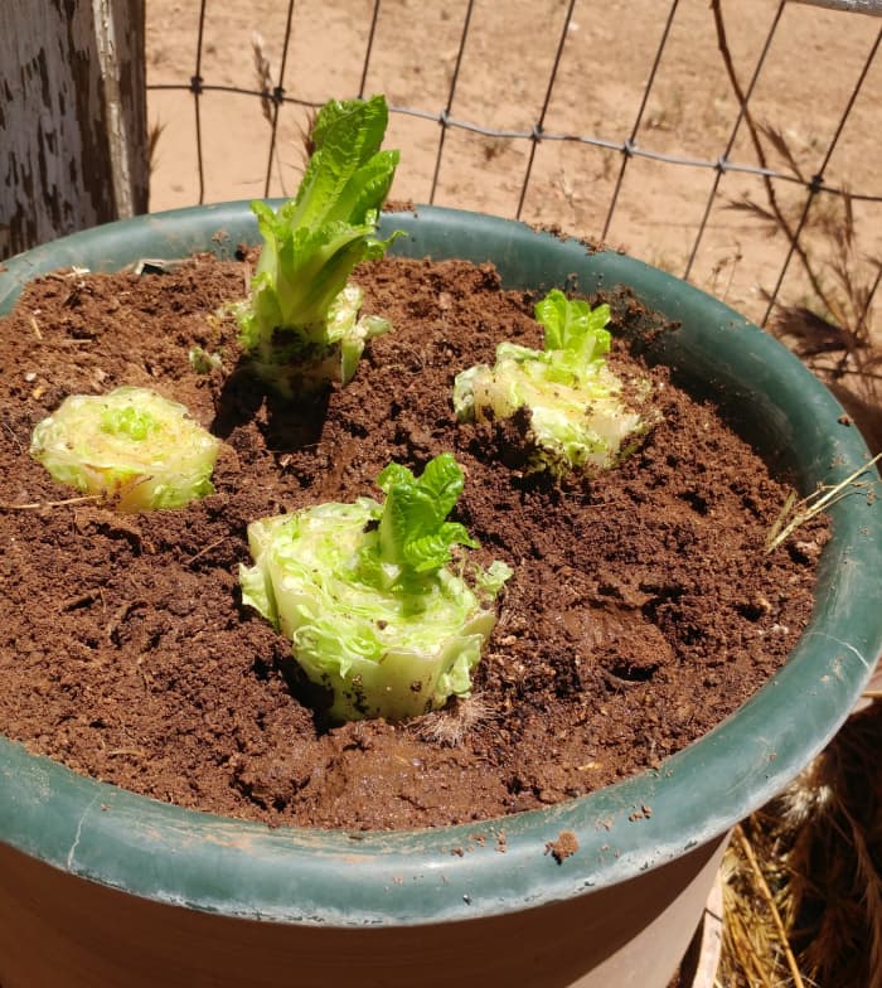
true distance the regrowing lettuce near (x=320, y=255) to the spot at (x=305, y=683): 18.8 centimetres
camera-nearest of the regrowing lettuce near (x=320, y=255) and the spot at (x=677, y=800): the spot at (x=677, y=800)
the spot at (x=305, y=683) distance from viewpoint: 64.8 centimetres
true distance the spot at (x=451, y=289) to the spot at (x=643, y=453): 14.3 centimetres
